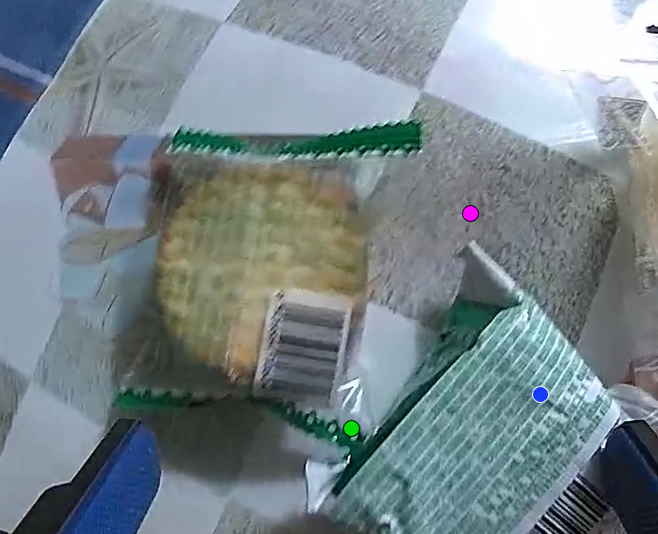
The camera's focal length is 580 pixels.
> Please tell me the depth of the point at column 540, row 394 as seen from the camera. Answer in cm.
10.9 centimeters.
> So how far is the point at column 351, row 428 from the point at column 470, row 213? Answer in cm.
6.4 centimeters.
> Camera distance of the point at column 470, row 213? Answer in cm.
14.8 centimeters.
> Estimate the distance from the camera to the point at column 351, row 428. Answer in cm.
13.6 centimeters.
